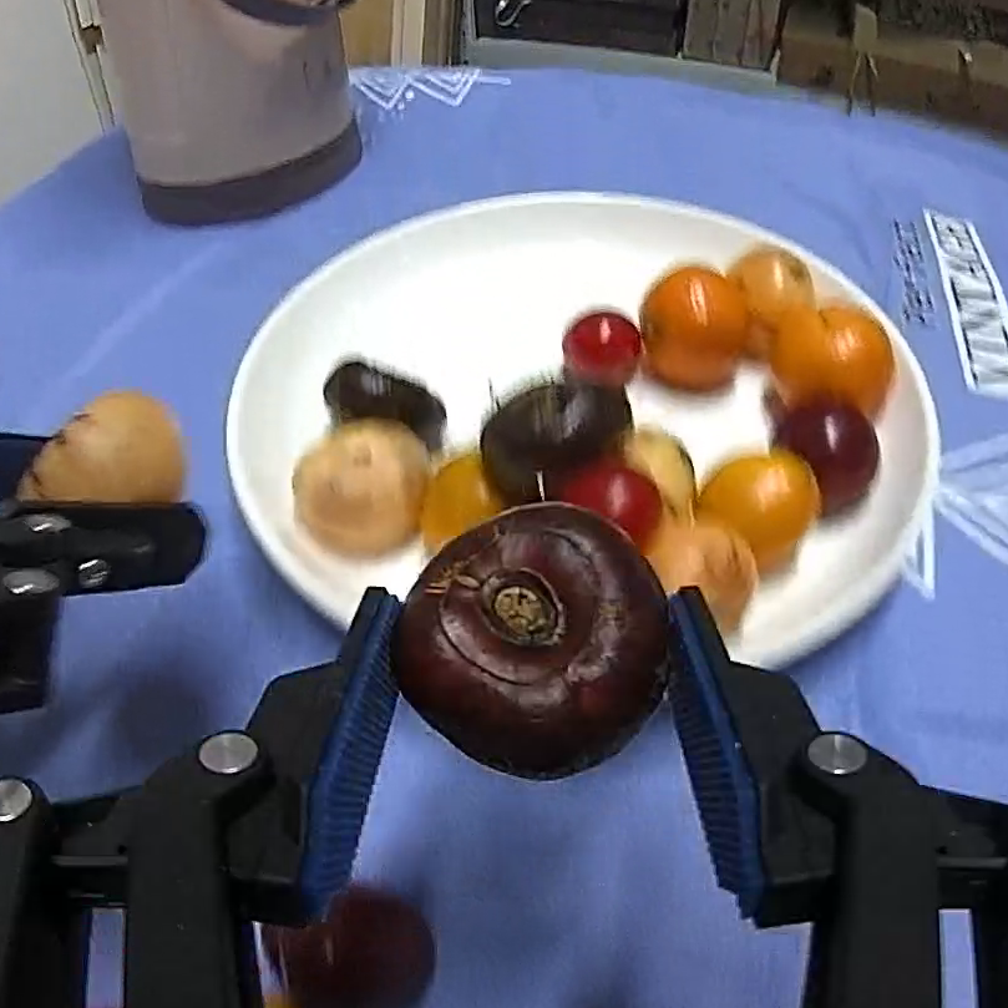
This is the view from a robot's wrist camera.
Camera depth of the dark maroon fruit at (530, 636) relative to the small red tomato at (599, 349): closer.
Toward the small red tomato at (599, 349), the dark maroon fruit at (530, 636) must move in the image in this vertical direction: up.
